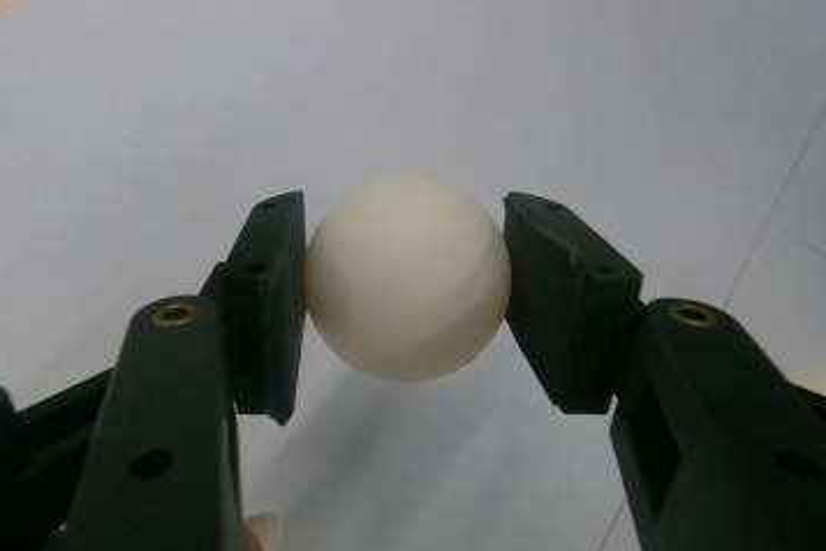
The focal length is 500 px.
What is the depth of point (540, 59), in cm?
23.1
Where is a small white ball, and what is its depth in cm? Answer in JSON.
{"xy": [408, 276], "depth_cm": 9.3}
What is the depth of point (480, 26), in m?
0.24
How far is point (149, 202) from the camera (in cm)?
17.4
